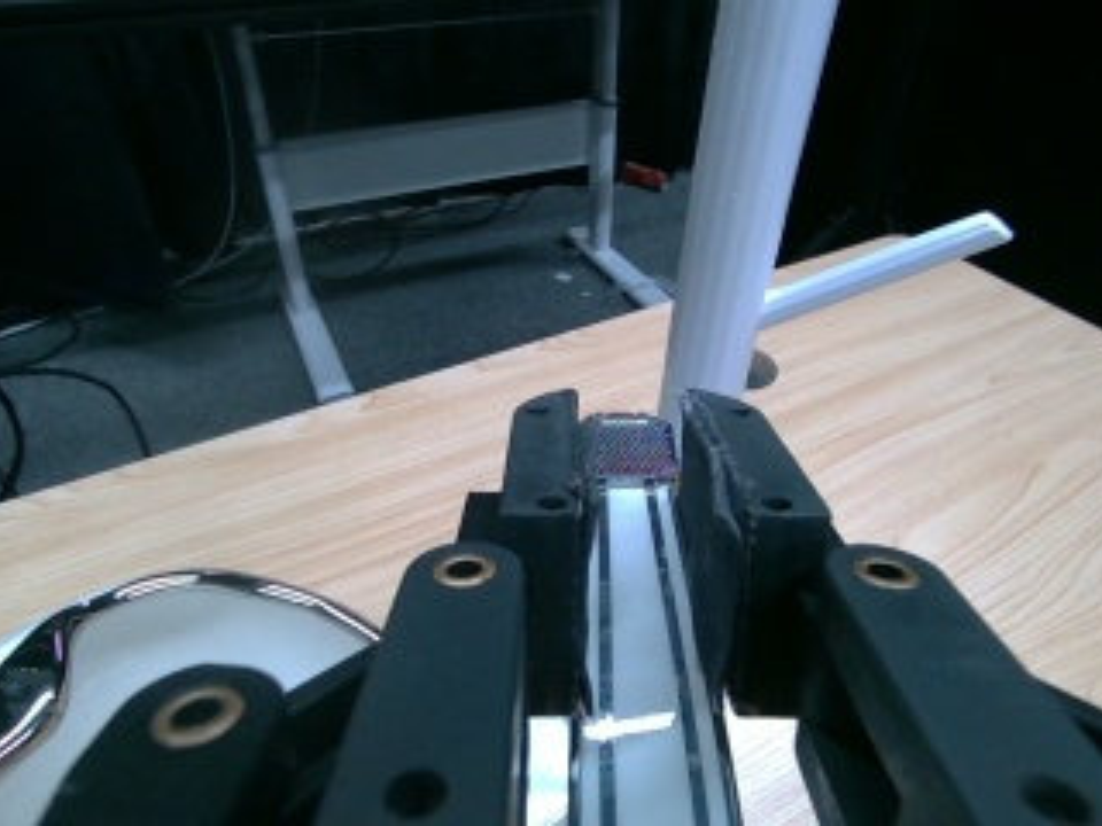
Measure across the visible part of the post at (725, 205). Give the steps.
True size ≈ 1.9 cm
Opposite edges: (689, 199), (784, 215)
Size in pixels = √((784 − 689)² + (215 − 199)²) = 96 px
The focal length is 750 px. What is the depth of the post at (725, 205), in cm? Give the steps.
Distance from the camera = focal length × true size ÷ size in pixels = 750 × 1.9 ÷ 96 = 14.8 cm
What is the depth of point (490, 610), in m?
0.066
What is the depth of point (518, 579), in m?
0.070
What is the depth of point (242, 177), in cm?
166.6
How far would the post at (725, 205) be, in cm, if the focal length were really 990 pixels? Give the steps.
Distance from the camera = focal length × true size ÷ size in pixels = 990 × 1.9 ÷ 96 = 19.6 cm
